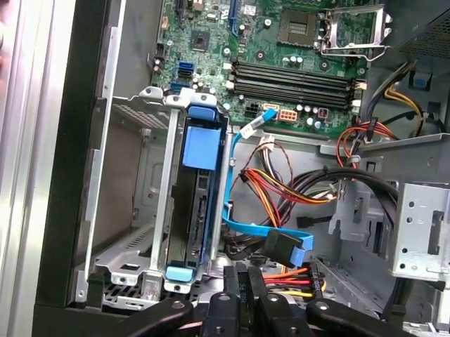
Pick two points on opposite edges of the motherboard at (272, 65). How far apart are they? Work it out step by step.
True span ≈ 24.4 cm
Edge pixels: (152, 60), (365, 69)
Span in the image = √((365 - 152)² + (69 - 60)²) = 213 px
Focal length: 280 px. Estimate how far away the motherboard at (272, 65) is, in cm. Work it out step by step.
Depth = focal length · true span / span in the image = 280 · 24.4 / 213 = 32.1 cm
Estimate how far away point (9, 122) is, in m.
0.335
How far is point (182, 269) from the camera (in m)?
0.178
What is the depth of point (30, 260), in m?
0.338
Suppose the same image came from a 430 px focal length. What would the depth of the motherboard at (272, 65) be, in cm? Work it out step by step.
Depth = focal length · true span / span in the image = 430 · 24.4 / 213 = 49.3 cm
